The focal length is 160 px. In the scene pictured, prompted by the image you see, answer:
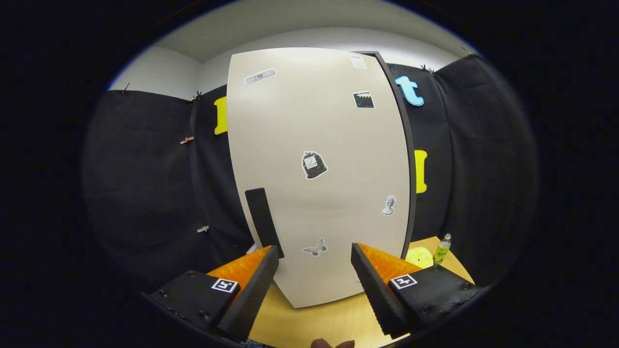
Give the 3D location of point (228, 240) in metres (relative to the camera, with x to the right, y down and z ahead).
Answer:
(-0.584, 0.479, 0.905)

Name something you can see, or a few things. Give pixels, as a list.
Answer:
- small green bottle [441, 249]

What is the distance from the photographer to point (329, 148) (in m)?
0.268

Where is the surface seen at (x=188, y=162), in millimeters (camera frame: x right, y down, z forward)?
(-829, -139, 811)

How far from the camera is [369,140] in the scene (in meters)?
0.272

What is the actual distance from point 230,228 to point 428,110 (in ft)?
5.236

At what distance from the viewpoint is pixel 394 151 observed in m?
0.281

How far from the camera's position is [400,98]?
261 mm

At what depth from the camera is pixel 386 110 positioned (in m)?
0.265

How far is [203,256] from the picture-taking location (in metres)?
0.775

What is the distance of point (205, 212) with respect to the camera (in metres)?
0.867

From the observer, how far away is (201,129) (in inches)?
32.96

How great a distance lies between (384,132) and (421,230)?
1.048 meters

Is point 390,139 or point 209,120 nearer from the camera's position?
point 390,139

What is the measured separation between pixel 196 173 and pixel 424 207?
1.555 m

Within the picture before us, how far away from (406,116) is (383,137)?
3.48 inches

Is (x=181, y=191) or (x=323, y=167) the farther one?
(x=181, y=191)
